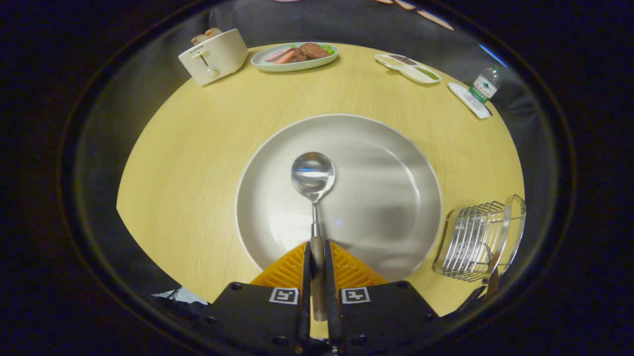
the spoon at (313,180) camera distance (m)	0.167
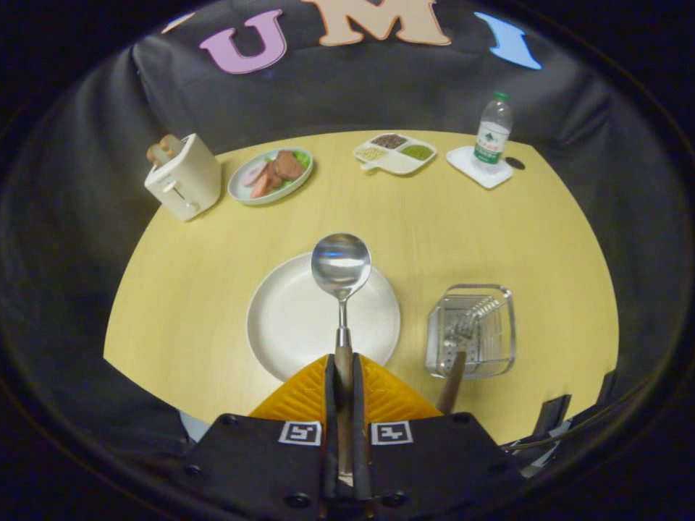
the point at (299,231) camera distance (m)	0.422
